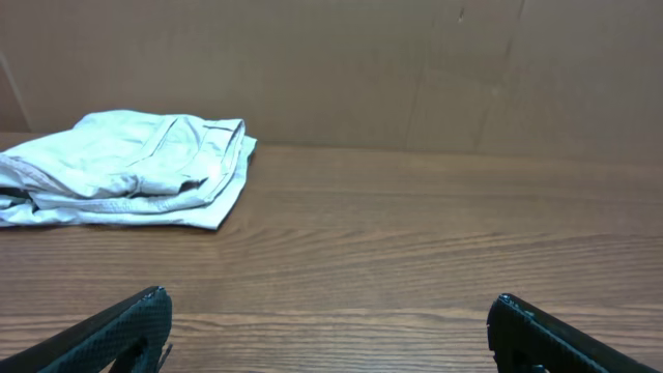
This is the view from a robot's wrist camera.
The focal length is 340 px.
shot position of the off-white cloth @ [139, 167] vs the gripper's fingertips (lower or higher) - Higher
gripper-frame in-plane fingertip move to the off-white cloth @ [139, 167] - Left 24.4 cm, down 9.1 cm
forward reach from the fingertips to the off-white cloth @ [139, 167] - 32.0 cm
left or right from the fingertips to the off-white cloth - Left
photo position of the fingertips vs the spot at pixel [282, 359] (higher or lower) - Higher
